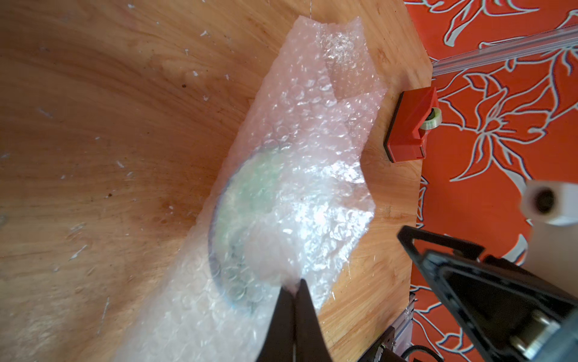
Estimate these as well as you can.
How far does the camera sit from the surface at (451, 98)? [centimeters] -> 67.1 cm
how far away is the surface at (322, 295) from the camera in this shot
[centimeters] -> 11.0 cm
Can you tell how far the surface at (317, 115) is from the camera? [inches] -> 5.8 in
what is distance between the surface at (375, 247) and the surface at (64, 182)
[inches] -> 18.0 in
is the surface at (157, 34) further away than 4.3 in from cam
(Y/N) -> Y
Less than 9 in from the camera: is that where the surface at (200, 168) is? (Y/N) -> Y
